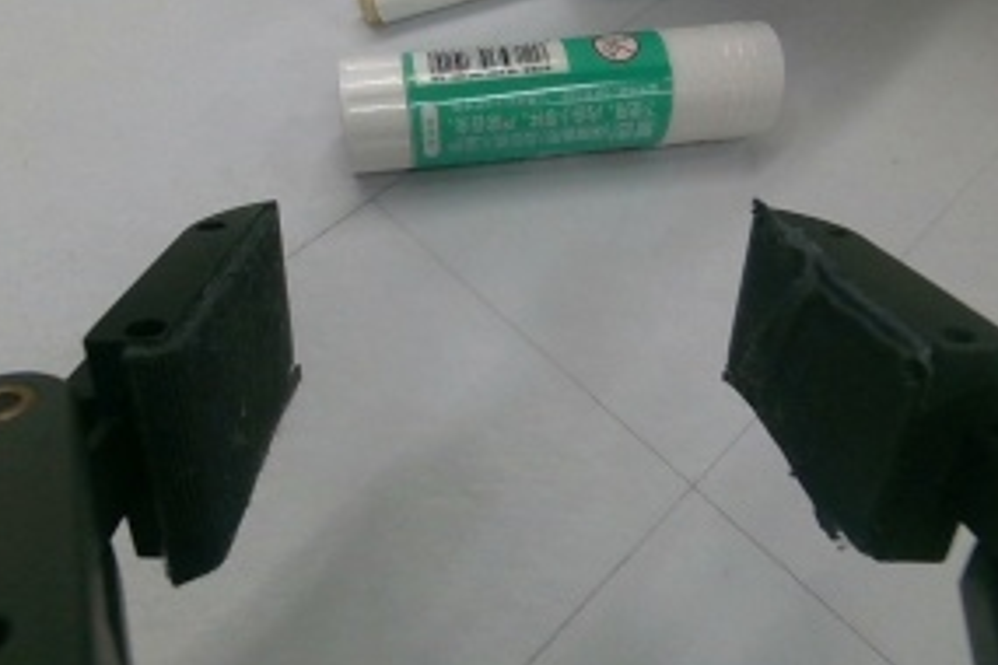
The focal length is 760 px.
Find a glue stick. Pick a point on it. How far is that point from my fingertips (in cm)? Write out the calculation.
Where the fingertips would meet: at (495, 299), depth ≈ 10.8 cm
Glue stick: at (460, 106), depth ≈ 15.9 cm
Forward = object depth - fingertip depth = 15.9 - 10.8 = 5.1 cm
Right of the fingertips ≈ -0.5 cm
Down from the fingertips ≈ -4.3 cm
Distance = sqrt(forward^2 + right^2 + down^2) = sqrt(5.1^2 + (-0.5)^2 + (-4.3)^2) = 6.7 cm
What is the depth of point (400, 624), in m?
0.128
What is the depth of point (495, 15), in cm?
20.5
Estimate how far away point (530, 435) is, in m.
0.145
